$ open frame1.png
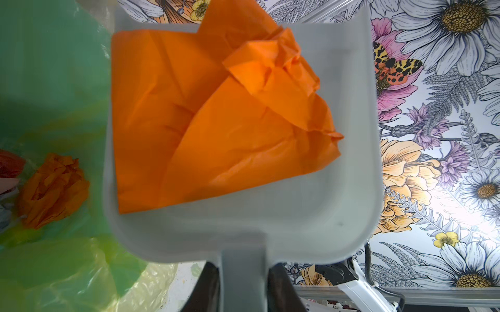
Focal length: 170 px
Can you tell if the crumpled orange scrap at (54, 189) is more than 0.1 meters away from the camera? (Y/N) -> Y
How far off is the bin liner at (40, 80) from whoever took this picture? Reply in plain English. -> I'd estimate 0.188 meters.
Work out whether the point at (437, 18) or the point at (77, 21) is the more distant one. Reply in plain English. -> I'd go with the point at (437, 18).
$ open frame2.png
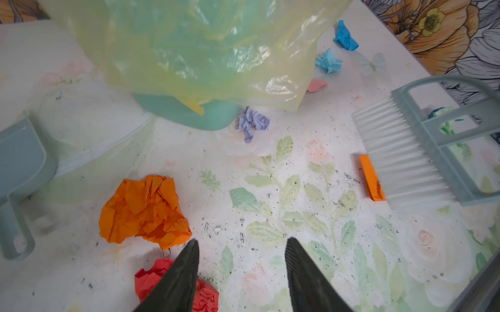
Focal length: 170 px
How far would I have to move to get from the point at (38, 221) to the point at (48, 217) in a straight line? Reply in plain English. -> Estimated: 0.010 meters.
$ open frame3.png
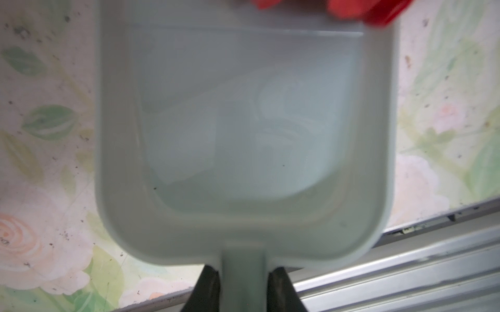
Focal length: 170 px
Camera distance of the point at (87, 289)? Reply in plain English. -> Its depth is about 0.155 meters.
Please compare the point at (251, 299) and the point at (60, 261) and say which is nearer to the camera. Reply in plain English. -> The point at (251, 299) is nearer the lens.
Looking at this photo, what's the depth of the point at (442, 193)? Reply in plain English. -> 0.117 meters.
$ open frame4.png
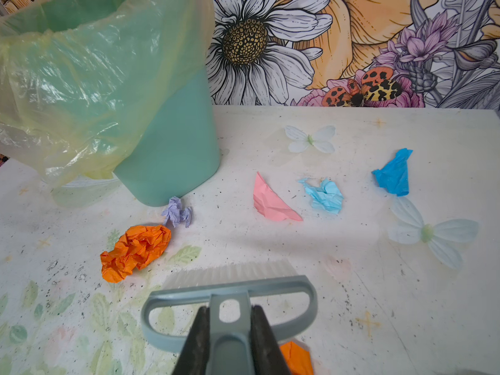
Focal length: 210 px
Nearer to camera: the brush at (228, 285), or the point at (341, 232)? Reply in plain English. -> The brush at (228, 285) is nearer.
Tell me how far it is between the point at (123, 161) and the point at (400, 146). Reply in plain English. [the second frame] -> 0.336 meters
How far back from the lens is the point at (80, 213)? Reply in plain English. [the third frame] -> Roughly 0.129 meters from the viewpoint.
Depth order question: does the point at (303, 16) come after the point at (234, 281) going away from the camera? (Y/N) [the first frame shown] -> Y
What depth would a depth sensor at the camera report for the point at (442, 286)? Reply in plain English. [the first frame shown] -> It's 0.639 meters away.
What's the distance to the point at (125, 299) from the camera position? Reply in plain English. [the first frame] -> That's 0.120 meters.
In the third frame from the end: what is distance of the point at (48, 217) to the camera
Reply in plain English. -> 0.223 meters or so.
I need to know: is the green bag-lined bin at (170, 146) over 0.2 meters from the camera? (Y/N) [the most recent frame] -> Y
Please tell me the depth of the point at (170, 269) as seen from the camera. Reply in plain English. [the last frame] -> I'd estimate 0.311 meters.
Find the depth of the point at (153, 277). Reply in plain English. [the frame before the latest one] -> 0.148 meters or so.
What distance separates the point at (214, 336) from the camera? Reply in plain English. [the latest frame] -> It's roughly 0.070 meters from the lens.
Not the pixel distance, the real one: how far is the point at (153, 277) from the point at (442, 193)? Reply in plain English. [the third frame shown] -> Around 0.222 meters.
